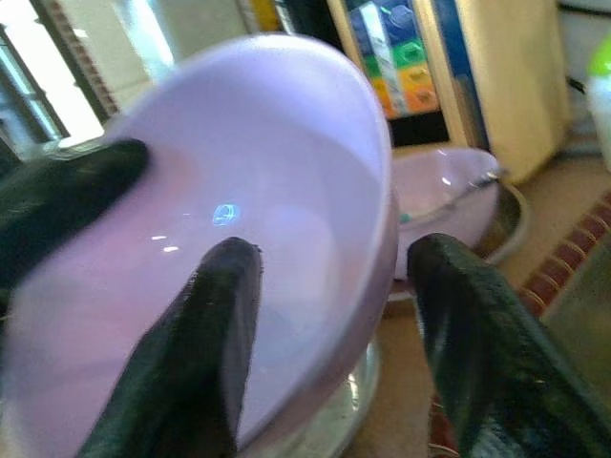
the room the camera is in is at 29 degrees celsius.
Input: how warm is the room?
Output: it's 29 degrees celsius in the room.
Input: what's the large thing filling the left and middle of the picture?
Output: it's a pale pink or lavender bowl, tilted on its side.
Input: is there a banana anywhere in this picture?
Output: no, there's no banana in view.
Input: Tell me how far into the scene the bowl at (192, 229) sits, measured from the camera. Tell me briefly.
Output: Approximately 17.5 cm.
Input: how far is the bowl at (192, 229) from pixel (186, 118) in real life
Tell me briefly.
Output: I get 4.9 cm.
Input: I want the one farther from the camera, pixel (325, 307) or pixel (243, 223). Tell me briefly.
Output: I think pixel (243, 223).
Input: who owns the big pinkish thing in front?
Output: can't tell from the photo.
